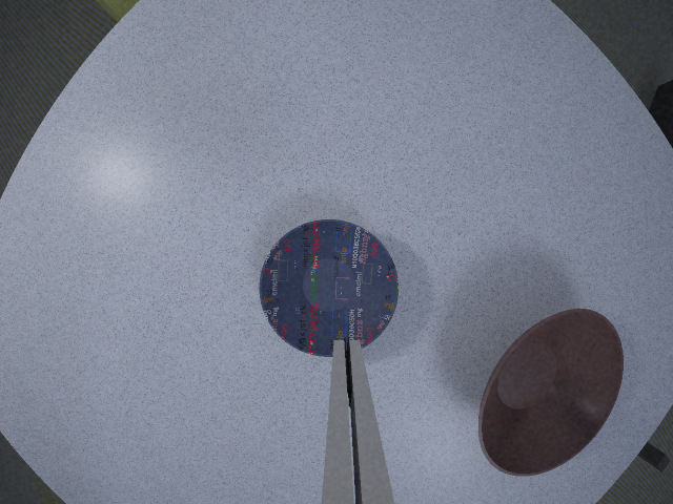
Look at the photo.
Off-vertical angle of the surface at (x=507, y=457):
32 deg
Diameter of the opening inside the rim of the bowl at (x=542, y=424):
6.3 in
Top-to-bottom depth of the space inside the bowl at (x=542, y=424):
2.3 in
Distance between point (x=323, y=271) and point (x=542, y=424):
10.9 in
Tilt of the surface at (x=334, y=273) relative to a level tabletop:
0 deg
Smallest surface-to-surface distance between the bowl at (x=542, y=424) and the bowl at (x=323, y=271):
3.7 in
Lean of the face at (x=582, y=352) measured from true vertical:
39 deg
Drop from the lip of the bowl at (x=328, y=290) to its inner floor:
1.1 in
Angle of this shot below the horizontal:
88 deg
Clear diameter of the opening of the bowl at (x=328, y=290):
4.2 in
